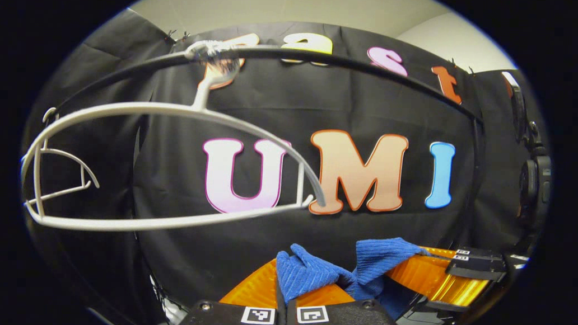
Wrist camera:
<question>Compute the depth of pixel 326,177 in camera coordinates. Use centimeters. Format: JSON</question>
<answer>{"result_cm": 54.8}</answer>
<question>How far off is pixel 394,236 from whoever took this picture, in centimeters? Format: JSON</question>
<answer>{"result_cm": 48.5}</answer>
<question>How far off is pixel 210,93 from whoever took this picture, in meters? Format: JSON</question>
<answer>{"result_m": 0.623}</answer>
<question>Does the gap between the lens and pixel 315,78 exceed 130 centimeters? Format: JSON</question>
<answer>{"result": false}</answer>
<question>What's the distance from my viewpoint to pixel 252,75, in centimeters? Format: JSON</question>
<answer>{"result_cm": 60.1}</answer>
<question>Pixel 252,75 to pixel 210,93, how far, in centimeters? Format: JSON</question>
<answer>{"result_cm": 18.8}</answer>
